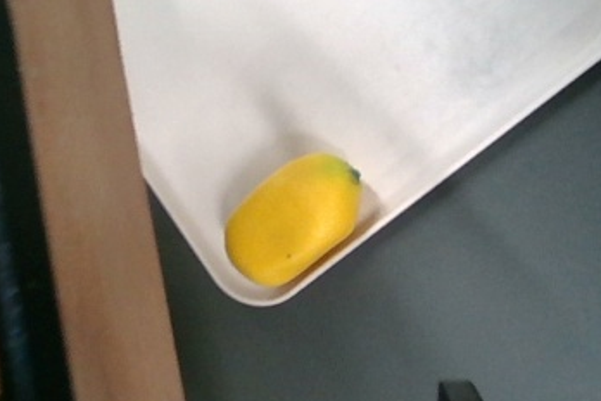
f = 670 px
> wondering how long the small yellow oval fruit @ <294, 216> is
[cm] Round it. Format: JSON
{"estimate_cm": 8}
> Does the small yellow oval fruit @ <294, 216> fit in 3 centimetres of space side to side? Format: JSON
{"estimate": false}
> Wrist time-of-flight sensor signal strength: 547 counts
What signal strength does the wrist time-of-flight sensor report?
The wrist time-of-flight sensor reports a signal strength of 547 counts.
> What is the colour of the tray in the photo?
White or off-white
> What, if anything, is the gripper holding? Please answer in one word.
Nothing
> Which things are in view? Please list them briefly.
An oval fruit, a tray, a wooden strip, a grey surface
